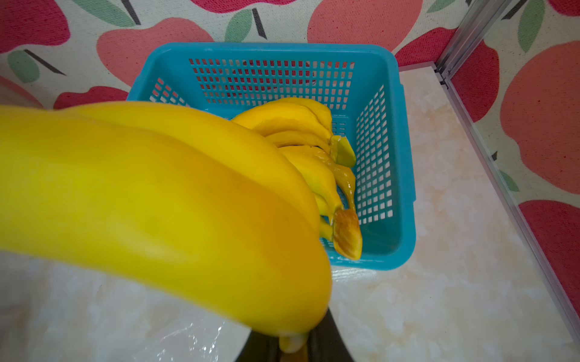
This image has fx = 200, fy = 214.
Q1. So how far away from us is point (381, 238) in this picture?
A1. about 22.1 cm

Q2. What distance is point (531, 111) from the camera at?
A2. about 29.5 cm

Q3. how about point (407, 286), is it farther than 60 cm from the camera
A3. no

